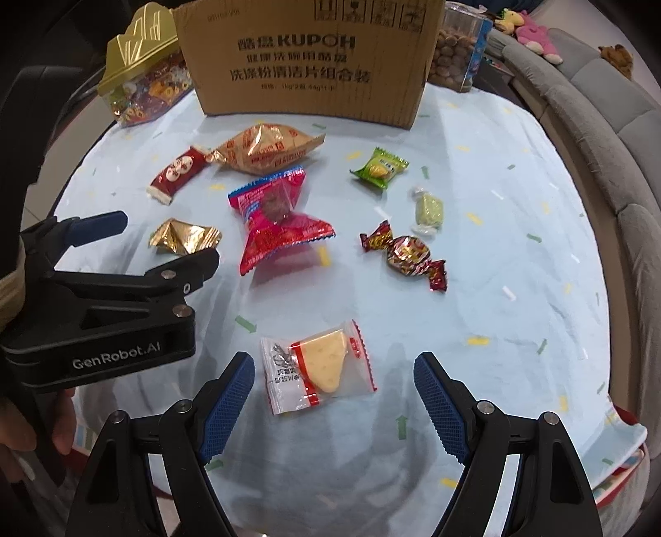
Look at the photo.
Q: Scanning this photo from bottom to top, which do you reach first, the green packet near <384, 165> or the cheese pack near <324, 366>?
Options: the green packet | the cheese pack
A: the cheese pack
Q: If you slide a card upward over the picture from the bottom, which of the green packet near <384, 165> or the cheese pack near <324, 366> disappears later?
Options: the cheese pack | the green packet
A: the green packet
